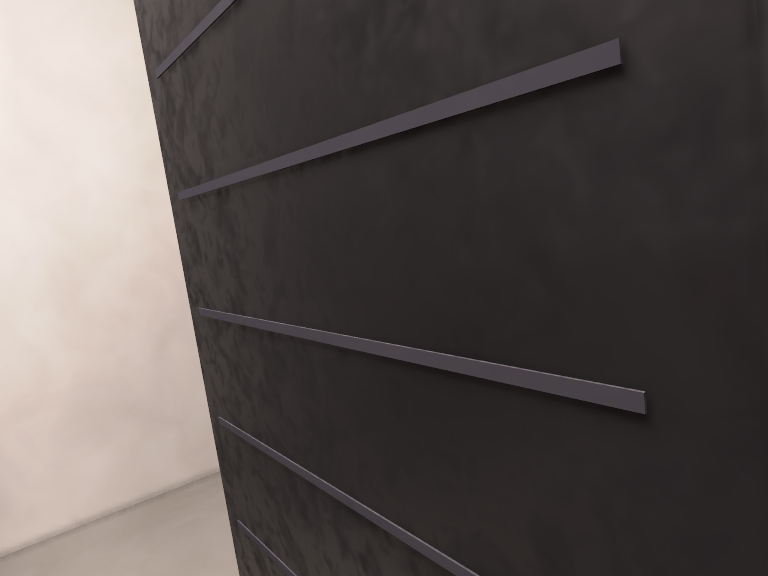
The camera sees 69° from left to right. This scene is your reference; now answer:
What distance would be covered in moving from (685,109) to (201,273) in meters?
0.716

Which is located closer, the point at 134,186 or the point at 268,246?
the point at 268,246

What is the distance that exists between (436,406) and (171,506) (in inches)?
98.64

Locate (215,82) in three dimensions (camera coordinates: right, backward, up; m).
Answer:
(-0.201, -0.664, 0.245)

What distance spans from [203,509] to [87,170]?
1.585 m

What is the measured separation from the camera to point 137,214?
2580 millimetres

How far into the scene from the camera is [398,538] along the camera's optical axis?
0.523 m

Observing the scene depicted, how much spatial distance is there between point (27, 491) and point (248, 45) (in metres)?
2.505

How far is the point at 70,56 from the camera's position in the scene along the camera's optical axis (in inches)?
94.44

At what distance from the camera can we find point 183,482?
2748 mm

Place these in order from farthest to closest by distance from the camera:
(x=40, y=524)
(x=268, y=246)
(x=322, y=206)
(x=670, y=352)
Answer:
1. (x=40, y=524)
2. (x=268, y=246)
3. (x=322, y=206)
4. (x=670, y=352)

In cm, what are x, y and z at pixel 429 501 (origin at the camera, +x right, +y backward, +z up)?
(3.9, -47.5, -18.2)

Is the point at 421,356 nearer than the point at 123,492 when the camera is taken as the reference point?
Yes

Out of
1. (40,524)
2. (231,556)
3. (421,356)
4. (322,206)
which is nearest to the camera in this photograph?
(421,356)

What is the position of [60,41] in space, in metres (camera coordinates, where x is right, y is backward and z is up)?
(-1.380, -2.375, 1.051)

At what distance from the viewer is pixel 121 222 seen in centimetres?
254.1

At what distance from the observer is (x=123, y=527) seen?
95.12 inches

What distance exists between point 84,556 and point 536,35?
102.75 inches

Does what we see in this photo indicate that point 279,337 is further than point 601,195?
Yes

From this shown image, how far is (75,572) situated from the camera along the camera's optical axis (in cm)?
212.6

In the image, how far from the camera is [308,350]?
602mm

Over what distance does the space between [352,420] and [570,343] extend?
28.4cm

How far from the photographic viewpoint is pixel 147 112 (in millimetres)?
2591
